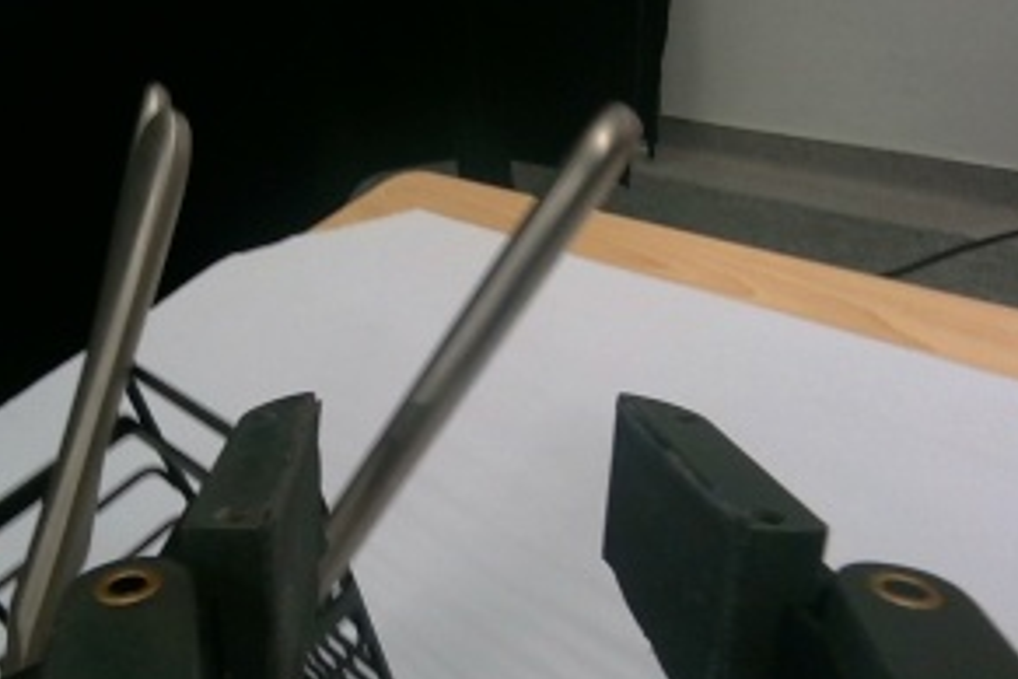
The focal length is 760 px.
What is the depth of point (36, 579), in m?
0.15
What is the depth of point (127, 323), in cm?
14.8
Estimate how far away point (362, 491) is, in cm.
9.7
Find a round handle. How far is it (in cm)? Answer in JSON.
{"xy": [467, 344], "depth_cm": 11.0}
